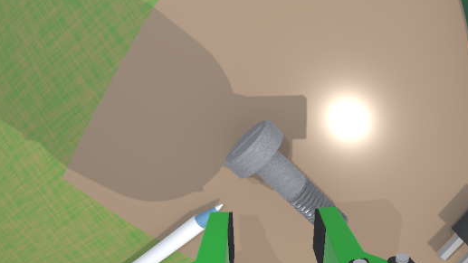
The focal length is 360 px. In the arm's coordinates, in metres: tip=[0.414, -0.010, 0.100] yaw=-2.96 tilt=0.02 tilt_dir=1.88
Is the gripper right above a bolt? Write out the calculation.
Bolt: pixel (275, 169)
Where the gripper would land: (268, 189)
Error right in the picture ≈ 0.003 m
Error up in the picture ≈ 0.022 m
Picture right, in the arm's axes = (cos(yaw), sin(yaw)) = (cos(-2.96), sin(-2.96)) = (-0.984, -0.181)
Picture up, in the arm's axes = (-sin(yaw), cos(yaw)) = (0.181, -0.984)
Move = error right × picture right + error up × picture up = 0.003 × (-0.984, -0.181) + 0.022 × (0.181, -0.984) = (0.001, -0.022) m
Target = tip + move = (0.414, -0.010) + (0.001, -0.022) = (0.415, -0.032) m
Distance to move = √(0.001² + (-0.022)²) = 0.022 m
Lined up (within 0.02 m)? 0.022 ≥ 0.02, so no
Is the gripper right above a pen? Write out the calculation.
Pen: pixel (149, 258)
Where the gripper would land: (268, 189)
Error right in the picture ≈ -0.071 m
Error up in the picture ≈ -0.042 m
Picture right, in the arm's axes = (cos(yaw), sin(yaw)) = (cos(-2.96), sin(-2.96)) = (-0.984, -0.181)
Picture up, in the arm's axes = (-sin(yaw), cos(yaw)) = (0.181, -0.984)
Move = error right × picture right + error up × picture up = -0.071 × (-0.984, -0.181) + (-0.042) × (0.181, -0.984) = (0.062, 0.054) m
Target = tip + move = (0.414, -0.010) + (0.062, 0.054) = (0.476, 0.044) m
Distance to move = √(0.062² + 0.054²) = 0.082 m
Lined up (within 0.02 m)? 0.082 ≥ 0.02, so no
